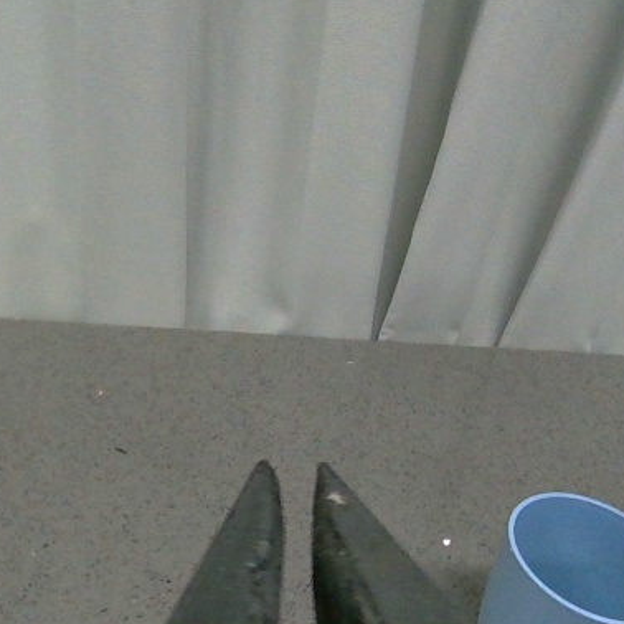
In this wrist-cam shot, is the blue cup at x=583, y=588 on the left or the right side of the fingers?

Should be right.

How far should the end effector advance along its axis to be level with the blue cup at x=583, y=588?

The blue cup at x=583, y=588 is 17.2 cm ahead.

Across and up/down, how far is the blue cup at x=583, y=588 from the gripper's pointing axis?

The gripper should go 19.0 cm to the right and 22.1 cm down.

